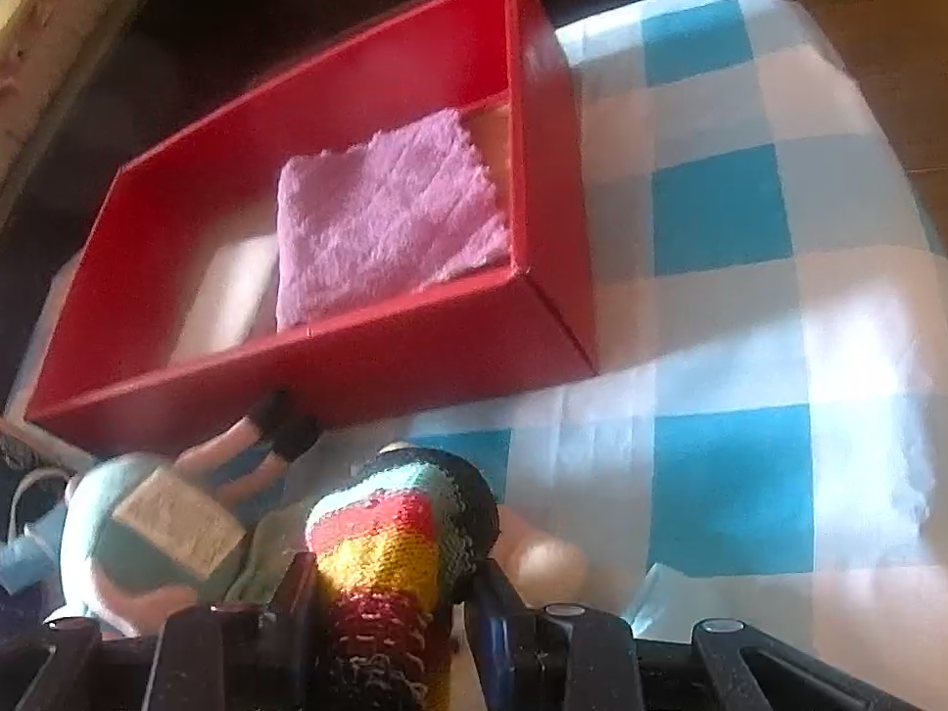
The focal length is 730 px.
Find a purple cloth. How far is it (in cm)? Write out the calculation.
Location: (386, 216)
Edges: (279, 248), (490, 180)
Size in pixels = √((490 - 279)² + (248 - 180)²) = 222 px
Physical size ≈ 10.6 cm
Distance = focal length · physical size / size in pixels = 730 · 10.6 / 222 = 34.9 cm
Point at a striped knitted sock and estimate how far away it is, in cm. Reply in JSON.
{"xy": [392, 544], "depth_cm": 11.9}
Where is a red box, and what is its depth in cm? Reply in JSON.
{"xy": [479, 48], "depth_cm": 32.8}
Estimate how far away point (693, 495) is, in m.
0.219
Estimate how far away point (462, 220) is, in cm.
31.5
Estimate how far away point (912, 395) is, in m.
0.187
